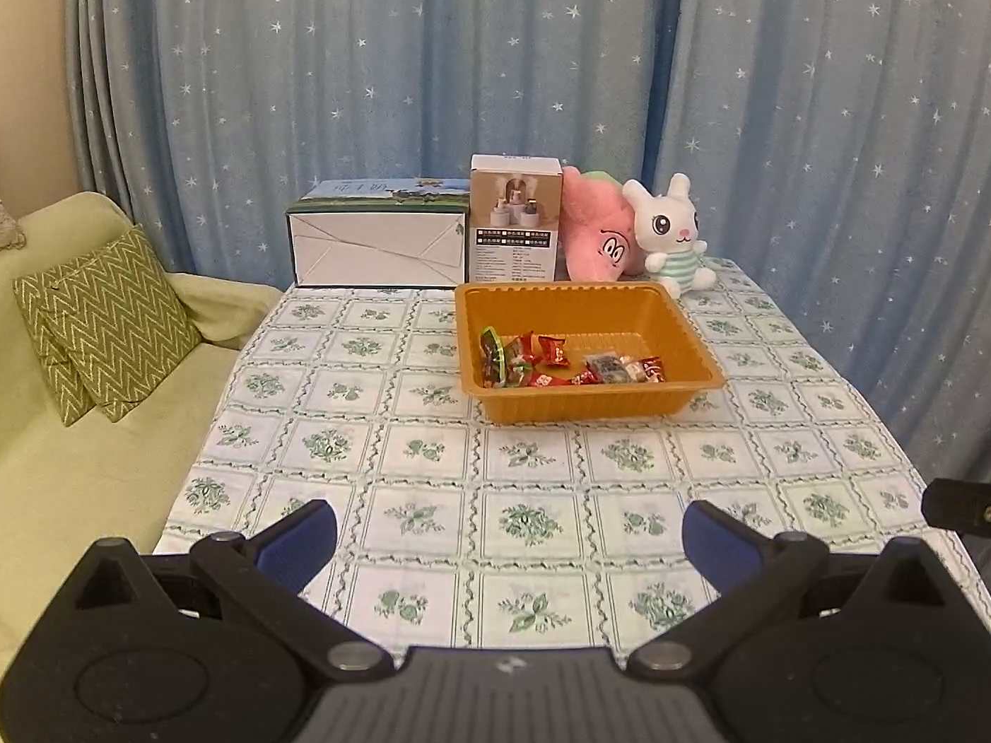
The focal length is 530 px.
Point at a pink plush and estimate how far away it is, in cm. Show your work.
Pixel: (596, 218)
Endpoints: (560, 230), (634, 213)
Apparent size = sqrt((634 - 560)^2 + (230 - 213)^2) = 76 px
Real size ≈ 11.9 cm
Depth = focal length * real size / apparent size = 530 * 11.9 / 76 = 83.0 cm
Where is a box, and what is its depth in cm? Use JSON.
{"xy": [353, 231], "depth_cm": 73.4}
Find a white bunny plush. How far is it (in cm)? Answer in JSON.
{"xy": [667, 218], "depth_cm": 74.2}
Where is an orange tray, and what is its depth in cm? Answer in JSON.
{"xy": [636, 320], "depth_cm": 68.8}
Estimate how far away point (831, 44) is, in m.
0.718
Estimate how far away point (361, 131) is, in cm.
100.3
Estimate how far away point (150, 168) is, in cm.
112.8
